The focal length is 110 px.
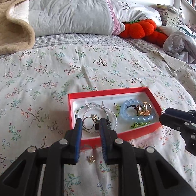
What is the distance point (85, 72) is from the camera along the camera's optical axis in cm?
33.7

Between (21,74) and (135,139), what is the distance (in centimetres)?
41.7

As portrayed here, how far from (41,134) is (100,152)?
0.386 ft

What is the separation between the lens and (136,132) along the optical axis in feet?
0.527

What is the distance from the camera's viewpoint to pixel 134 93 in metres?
0.223

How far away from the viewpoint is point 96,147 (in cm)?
17.9

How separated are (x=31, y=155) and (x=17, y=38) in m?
0.619

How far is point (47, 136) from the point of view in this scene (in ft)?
0.573

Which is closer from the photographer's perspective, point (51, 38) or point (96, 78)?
point (96, 78)

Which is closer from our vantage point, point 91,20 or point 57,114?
point 57,114

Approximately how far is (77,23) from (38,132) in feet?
2.014

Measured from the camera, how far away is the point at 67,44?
0.395m

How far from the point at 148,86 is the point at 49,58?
35.8 centimetres

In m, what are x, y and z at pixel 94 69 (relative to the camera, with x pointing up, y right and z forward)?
(0.098, -0.012, 0.358)

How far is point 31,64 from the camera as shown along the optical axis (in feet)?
1.055

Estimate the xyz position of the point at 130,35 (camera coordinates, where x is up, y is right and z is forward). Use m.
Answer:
(0.469, 0.254, 0.674)

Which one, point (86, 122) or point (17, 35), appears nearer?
point (86, 122)

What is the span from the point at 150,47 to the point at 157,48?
0.103 meters

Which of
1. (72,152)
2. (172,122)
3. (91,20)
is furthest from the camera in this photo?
(91,20)

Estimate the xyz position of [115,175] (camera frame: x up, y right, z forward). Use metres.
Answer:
(-0.136, 0.033, 0.147)

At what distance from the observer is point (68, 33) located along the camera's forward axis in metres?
0.567

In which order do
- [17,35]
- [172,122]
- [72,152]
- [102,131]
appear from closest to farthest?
1. [72,152]
2. [102,131]
3. [172,122]
4. [17,35]

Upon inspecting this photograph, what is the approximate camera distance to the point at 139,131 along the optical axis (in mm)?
163
